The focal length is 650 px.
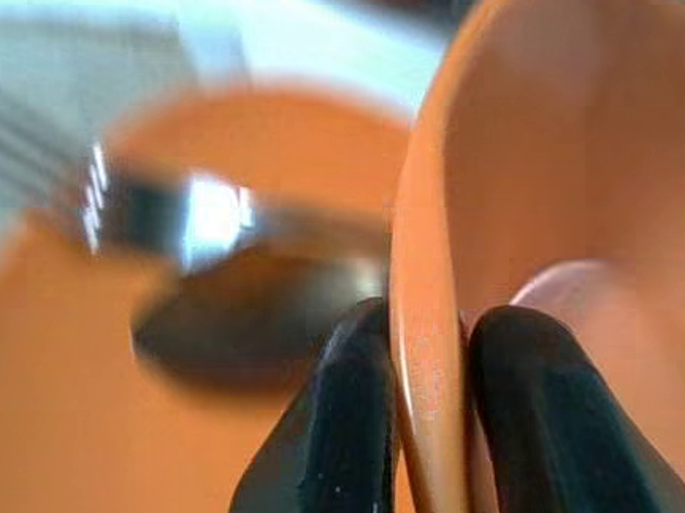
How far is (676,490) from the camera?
0.200 feet

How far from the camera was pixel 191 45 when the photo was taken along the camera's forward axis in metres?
0.25

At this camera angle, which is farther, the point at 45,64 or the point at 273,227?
the point at 45,64

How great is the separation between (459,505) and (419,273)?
0.100 feet

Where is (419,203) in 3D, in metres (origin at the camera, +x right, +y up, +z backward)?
(0.011, 0.007, -0.091)

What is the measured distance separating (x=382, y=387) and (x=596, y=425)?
23 millimetres

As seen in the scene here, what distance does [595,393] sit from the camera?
0.226 ft

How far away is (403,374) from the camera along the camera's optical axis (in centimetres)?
7.9

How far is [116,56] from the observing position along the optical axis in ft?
0.77

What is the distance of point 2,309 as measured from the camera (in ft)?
0.49

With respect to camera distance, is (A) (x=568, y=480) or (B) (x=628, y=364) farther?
(B) (x=628, y=364)

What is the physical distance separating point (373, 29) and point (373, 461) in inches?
10.66

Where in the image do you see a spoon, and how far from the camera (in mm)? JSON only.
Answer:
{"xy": [249, 319], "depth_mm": 164}

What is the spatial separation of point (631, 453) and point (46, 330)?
0.13m

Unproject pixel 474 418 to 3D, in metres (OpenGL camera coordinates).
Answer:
(0.017, -0.020, -0.079)

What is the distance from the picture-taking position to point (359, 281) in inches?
6.98

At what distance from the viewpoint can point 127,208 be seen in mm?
169

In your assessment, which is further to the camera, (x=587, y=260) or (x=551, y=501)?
(x=587, y=260)
